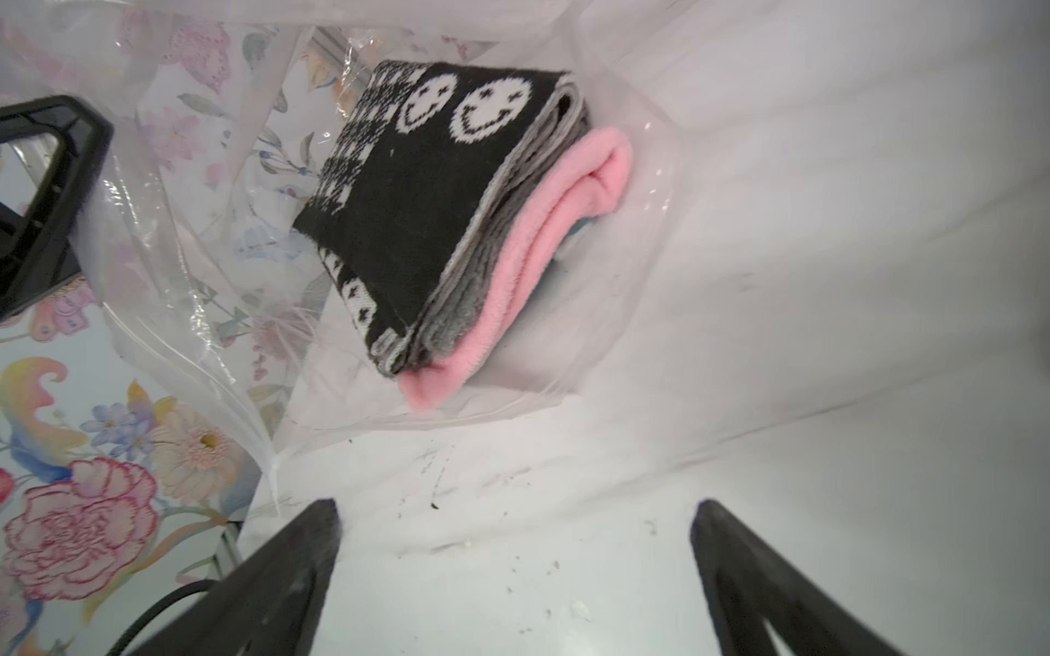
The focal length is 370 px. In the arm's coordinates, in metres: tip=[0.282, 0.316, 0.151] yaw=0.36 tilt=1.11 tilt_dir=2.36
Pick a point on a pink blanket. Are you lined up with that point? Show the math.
Pink blanket: pixel (545, 227)
Where the gripper would land if it went straight down: (684, 525)
Gap right in the picture ≈ -0.042 m
Gap up in the picture ≈ 0.169 m
Picture right, in the arm's axes = (cos(yaw), sin(yaw)) = (cos(0.36), sin(0.36)) = (0.936, 0.352)
Picture up, in the arm's axes = (-sin(yaw), cos(yaw)) = (-0.352, 0.936)
Move = gap right · picture right + gap up · picture up = -0.042 · (0.936, 0.352) + 0.169 · (-0.352, 0.936) = (-0.099, 0.143) m
New position = tip + move = (0.282, 0.316) + (-0.099, 0.143) = (0.183, 0.459) m
Distance to move = √((-0.099)² + 0.143²) = 0.174 m
Lined up (within 0.02 m)? 0.174 ≥ 0.02, so no
